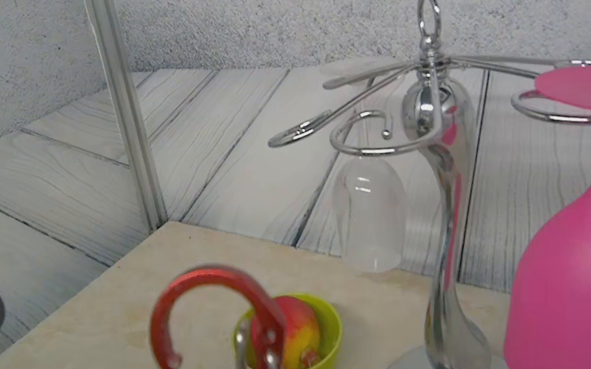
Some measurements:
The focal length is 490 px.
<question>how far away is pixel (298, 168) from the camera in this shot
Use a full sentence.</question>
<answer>From where the picture was taken, pixel (298, 168) is about 67.4 centimeters away.</answer>
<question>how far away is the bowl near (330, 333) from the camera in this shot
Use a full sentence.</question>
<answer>From where the picture was taken, the bowl near (330, 333) is about 50.7 centimeters away.</answer>
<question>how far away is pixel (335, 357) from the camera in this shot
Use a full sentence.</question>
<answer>From where the picture was taken, pixel (335, 357) is about 47.9 centimeters away.</answer>
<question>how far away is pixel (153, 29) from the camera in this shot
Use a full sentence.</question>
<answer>From where the picture was taken, pixel (153, 29) is about 71.9 centimeters away.</answer>
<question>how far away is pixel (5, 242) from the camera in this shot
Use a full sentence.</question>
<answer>From where the picture was taken, pixel (5, 242) is about 61.6 centimeters away.</answer>
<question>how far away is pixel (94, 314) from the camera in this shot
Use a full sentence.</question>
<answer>From where the picture was taken, pixel (94, 314) is about 63.5 centimeters away.</answer>
